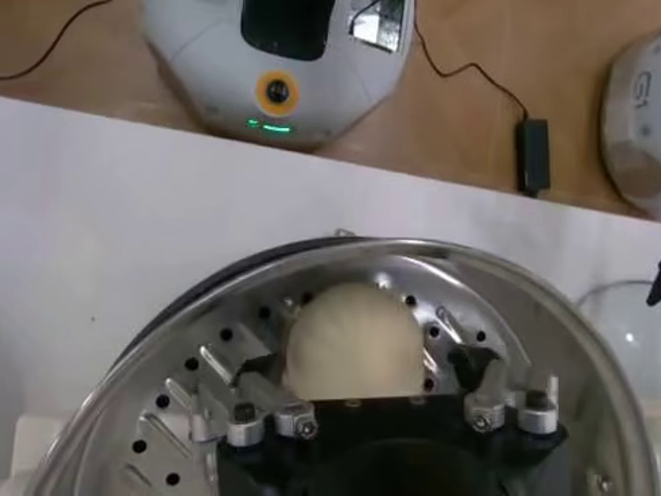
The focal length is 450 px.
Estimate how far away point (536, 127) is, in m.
1.249
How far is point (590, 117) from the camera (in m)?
1.352
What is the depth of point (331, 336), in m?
0.208
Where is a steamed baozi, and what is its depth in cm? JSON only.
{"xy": [354, 341], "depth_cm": 20.6}
